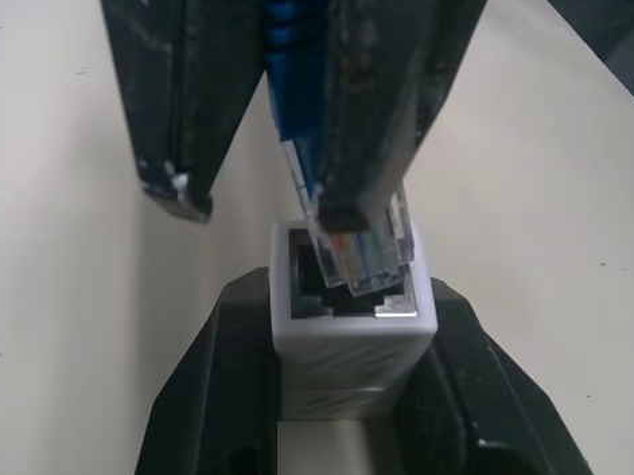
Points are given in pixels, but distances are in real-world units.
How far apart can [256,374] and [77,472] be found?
0.046 meters

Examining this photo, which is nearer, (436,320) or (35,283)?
(436,320)

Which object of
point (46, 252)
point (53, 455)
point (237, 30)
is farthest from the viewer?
point (46, 252)

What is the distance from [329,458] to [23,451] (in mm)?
52

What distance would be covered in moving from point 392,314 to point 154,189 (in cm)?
3.2

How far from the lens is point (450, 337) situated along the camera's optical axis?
0.069 metres

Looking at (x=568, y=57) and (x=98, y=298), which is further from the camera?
(x=568, y=57)

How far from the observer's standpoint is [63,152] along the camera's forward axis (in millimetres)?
138

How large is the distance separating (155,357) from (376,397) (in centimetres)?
4.4

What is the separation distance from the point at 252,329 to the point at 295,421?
0.093 ft

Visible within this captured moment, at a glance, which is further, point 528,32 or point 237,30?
point 528,32

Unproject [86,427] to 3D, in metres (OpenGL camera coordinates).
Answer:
(-0.040, -0.033, -0.090)

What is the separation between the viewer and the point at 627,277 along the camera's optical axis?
0.387 feet

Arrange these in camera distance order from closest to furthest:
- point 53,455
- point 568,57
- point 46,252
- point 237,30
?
1. point 237,30
2. point 53,455
3. point 46,252
4. point 568,57

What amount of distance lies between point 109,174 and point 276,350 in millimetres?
87

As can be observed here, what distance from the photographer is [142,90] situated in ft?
0.163

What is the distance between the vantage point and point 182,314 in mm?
106

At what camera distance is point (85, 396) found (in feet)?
0.307

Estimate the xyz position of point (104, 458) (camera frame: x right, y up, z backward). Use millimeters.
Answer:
(-36, -37, -86)

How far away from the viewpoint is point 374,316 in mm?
66

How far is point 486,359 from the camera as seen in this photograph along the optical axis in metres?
0.066

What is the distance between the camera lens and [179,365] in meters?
0.064

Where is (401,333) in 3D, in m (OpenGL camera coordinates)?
(0.010, -0.012, -0.066)
